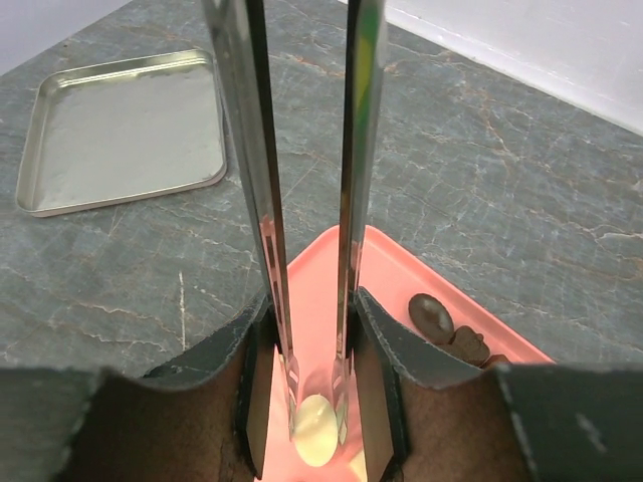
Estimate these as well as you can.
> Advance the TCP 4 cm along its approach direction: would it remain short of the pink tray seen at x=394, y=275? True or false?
true
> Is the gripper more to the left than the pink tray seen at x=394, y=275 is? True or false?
true
